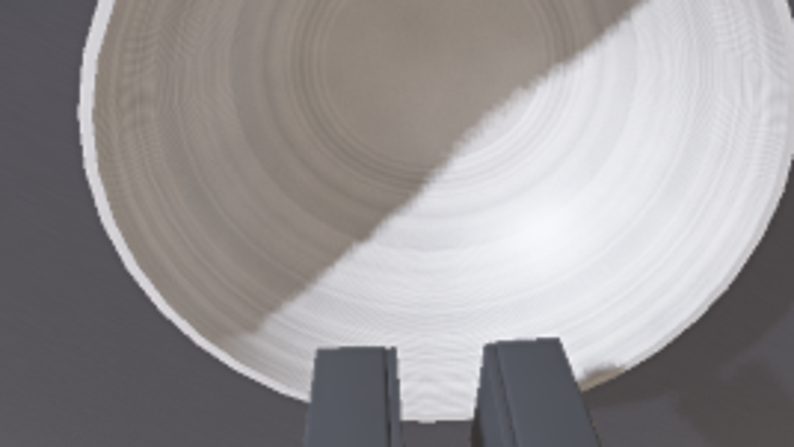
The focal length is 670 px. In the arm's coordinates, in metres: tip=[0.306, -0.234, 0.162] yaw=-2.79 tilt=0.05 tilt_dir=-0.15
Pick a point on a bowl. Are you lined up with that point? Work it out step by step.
Bowl: pixel (439, 87)
Going straight down, the gripper lands at: (414, 99)
Error right in the image ≈ 0.008 m
Error up in the image ≈ 0.004 m
Image right, in the arm's axes = (cos(yaw), sin(yaw)) = (cos(-2.79), sin(-2.79)) = (-0.939, -0.344)
Image up, in the arm's axes = (-sin(yaw), cos(yaw)) = (0.344, -0.939)
Move = error right × image right + error up × image up = 0.008 × (-0.939, -0.344) + 0.004 × (0.344, -0.939) = (-0.006, -0.007) m
Goal = tip + move = (0.306, -0.234) + (-0.006, -0.007) = (0.300, -0.241) m
Length of the move = √((-0.006)² + (-0.007)²) = 0.009 m
Lined up (within 0.02 m)? 0.009 < 0.02, so yes
